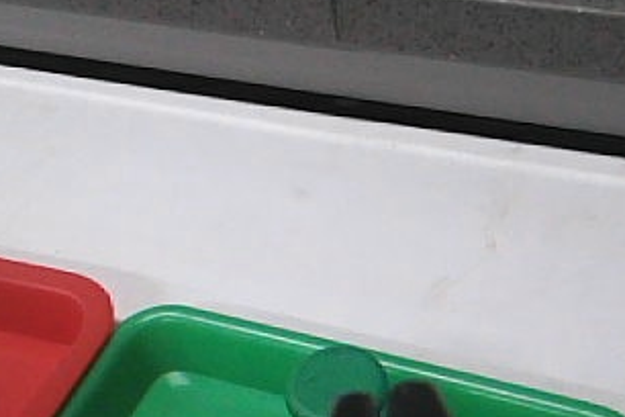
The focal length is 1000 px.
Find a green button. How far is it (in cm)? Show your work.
Pixel: (333, 373)
Edges: (288, 408), (378, 364)
Apparent span = √((378 - 288)² + (408 - 364)²) = 100 px
Real span ≈ 3.7 cm
Depth = focal length · real span / apparent span = 1000 · 3.7 / 100 = 37.0 cm
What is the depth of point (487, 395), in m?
0.423
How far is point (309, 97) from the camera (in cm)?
62.7
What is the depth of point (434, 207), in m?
0.549
